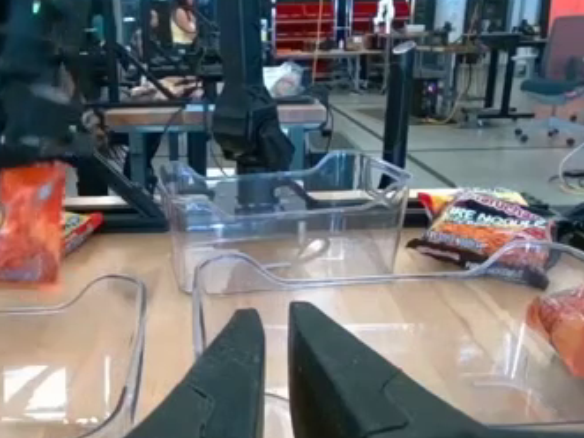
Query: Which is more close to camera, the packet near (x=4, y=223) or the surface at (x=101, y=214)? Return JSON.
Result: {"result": "packet near (x=4, y=223)"}
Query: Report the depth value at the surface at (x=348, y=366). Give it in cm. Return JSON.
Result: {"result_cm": 8.0}
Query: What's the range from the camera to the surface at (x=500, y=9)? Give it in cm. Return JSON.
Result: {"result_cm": 490.0}
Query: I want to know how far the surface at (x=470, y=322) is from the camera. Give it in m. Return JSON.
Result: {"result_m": 0.536}
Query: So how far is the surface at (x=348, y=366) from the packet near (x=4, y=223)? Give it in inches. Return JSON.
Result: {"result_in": 21.6}
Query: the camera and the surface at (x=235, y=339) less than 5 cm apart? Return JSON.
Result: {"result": false}
